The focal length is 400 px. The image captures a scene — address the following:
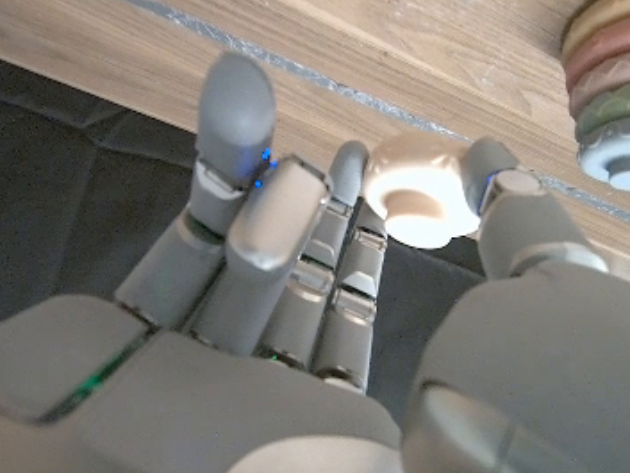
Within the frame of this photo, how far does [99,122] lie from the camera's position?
556 mm

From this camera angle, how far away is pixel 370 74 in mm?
366

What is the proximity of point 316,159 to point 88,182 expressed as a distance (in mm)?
313

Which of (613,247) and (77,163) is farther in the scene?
(613,247)

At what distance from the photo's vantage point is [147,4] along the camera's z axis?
1.160ft

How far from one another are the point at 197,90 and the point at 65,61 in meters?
0.165

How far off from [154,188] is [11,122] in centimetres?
18.8

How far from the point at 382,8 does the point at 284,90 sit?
0.154 m

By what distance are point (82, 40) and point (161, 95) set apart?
0.097m

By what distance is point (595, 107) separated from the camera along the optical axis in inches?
9.39

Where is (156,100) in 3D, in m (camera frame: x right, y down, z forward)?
(-0.206, -0.160, 0.526)

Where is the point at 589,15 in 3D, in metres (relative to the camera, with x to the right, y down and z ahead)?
(0.164, -0.121, 0.247)

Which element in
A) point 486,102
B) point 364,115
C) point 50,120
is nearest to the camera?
point 486,102

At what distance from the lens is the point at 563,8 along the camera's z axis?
25.9 cm

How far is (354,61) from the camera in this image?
13.99 inches

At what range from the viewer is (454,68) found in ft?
1.095

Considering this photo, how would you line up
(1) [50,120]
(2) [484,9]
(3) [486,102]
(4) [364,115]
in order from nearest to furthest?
(2) [484,9], (3) [486,102], (4) [364,115], (1) [50,120]

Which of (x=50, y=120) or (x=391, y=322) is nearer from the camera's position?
(x=50, y=120)

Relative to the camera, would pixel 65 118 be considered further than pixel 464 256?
No

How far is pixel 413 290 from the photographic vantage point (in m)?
0.695

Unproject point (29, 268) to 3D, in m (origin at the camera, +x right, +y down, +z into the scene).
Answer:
(-0.367, 0.040, 0.509)

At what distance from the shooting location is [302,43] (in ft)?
1.156

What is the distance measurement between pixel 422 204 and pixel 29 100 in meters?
0.591
